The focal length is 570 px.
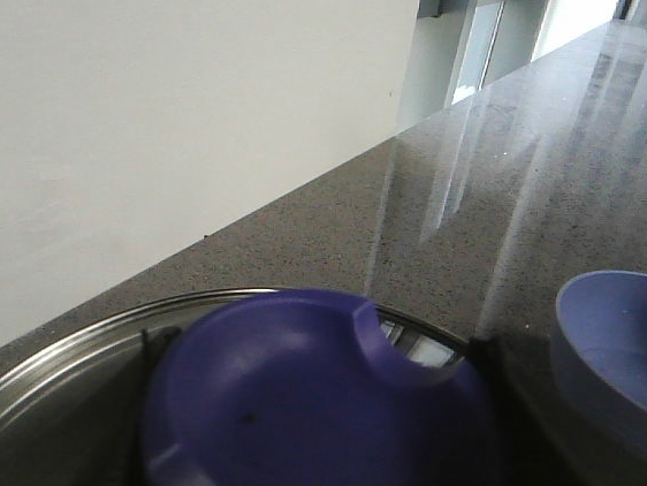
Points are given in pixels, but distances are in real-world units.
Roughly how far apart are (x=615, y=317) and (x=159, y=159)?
1.109ft

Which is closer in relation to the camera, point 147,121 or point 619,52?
point 147,121

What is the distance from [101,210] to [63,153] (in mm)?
53

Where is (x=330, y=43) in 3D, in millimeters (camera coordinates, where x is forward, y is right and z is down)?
(527, 7, -188)

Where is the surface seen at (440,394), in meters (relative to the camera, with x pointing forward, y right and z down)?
(0.103, 0.021, 0.027)

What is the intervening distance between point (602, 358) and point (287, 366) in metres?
0.353

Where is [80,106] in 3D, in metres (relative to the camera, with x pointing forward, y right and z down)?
(0.330, -0.142, -0.080)

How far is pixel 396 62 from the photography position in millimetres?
666

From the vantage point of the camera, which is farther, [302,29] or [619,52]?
[619,52]

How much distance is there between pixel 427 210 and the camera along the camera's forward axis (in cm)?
58.1

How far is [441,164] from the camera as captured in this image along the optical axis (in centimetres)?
68.0

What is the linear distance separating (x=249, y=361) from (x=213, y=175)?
1.208ft

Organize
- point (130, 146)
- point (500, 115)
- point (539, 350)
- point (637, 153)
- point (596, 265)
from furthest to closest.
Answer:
point (500, 115), point (637, 153), point (596, 265), point (539, 350), point (130, 146)

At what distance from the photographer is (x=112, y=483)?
2.86 inches

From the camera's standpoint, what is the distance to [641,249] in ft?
1.857

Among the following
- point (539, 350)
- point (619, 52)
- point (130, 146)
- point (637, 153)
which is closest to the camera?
point (130, 146)

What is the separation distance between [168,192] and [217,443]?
35.3cm

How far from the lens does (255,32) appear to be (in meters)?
0.431

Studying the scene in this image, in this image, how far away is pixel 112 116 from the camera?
0.352 m

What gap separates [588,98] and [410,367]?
1.037 meters

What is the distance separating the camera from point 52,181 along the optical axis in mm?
337

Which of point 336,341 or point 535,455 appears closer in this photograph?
point 535,455

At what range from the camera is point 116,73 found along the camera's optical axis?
0.342 metres
